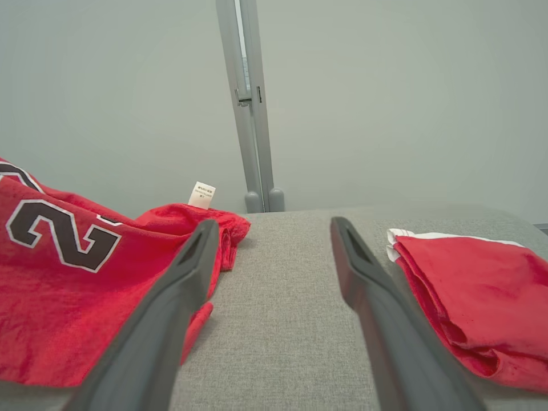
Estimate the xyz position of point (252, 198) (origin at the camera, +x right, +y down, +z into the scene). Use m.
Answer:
(-0.048, -0.014, 0.612)

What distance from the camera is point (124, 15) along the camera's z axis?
456mm

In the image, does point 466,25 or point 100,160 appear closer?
point 466,25

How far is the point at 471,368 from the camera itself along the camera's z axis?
19.2cm

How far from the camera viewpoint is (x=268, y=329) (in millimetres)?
260

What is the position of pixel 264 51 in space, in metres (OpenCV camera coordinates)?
(-0.017, -0.266, 0.479)

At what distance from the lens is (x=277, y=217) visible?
437mm

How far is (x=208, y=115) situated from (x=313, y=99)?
0.201 m

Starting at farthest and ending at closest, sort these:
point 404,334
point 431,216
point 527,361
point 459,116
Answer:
point 459,116, point 431,216, point 527,361, point 404,334

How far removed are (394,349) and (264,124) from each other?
51.3 centimetres

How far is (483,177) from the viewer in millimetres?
582

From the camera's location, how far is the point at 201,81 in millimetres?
506

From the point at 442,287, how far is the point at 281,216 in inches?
9.51

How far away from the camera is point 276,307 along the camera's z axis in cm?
27.9

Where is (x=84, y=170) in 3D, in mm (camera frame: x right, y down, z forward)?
(-429, -78, 613)

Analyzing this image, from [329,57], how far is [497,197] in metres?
0.466

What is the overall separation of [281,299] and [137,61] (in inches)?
19.08

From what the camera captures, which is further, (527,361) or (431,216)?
(431,216)

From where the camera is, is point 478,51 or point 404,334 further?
point 478,51

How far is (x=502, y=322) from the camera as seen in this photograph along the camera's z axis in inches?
8.07

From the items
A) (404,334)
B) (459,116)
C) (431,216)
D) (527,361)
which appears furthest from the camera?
(459,116)

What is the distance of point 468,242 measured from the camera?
293mm

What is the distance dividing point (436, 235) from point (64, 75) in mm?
672
